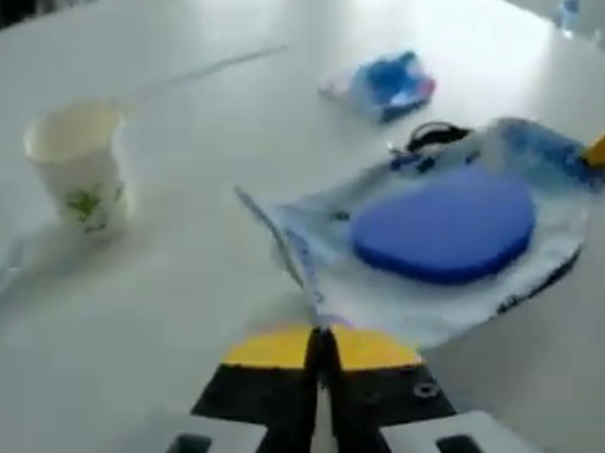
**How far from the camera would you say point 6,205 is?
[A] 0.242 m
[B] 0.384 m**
A

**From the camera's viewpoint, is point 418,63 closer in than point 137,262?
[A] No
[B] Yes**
A

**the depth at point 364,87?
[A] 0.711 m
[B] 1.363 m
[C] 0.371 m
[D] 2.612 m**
C

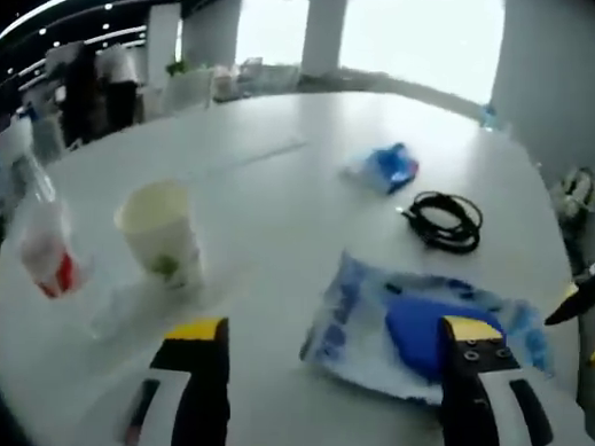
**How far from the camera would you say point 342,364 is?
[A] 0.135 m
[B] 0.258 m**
A

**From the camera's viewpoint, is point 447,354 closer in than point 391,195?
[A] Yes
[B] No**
A

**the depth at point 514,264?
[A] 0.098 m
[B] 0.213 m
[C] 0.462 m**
B

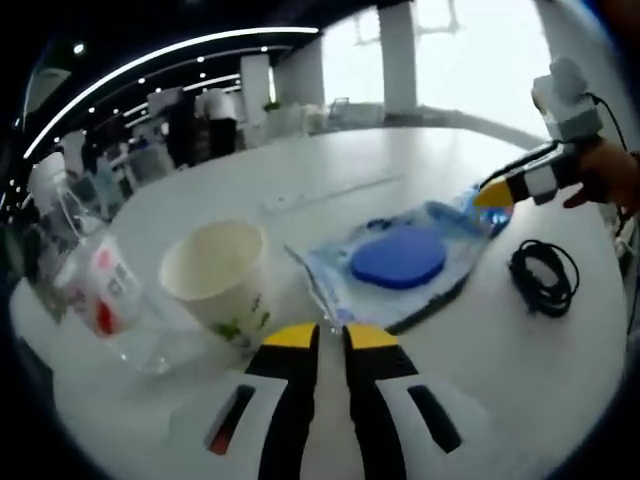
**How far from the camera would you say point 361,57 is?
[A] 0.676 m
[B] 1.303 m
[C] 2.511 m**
C

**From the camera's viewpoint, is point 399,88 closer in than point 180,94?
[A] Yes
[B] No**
B

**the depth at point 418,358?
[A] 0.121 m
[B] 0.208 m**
A

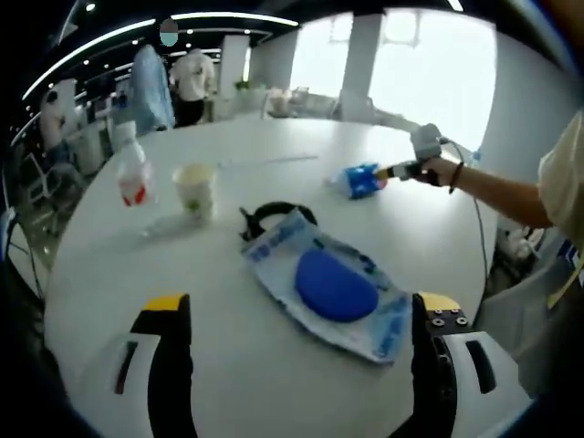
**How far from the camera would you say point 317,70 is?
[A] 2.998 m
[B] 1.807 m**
A

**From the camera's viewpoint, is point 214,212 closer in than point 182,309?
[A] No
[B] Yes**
A

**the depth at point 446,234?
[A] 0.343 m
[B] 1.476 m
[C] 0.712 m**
A

